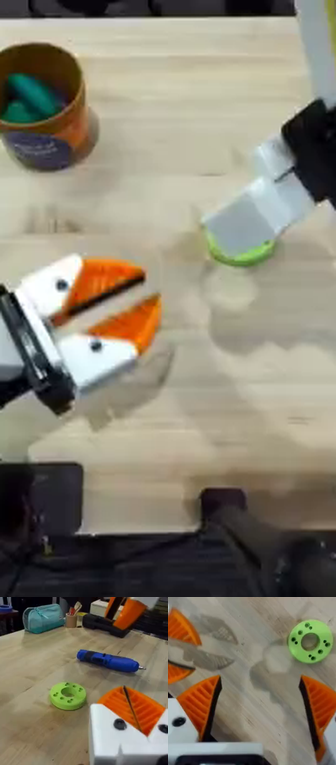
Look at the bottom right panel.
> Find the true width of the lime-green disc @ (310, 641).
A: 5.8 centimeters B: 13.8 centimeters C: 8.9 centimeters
C: 8.9 centimeters
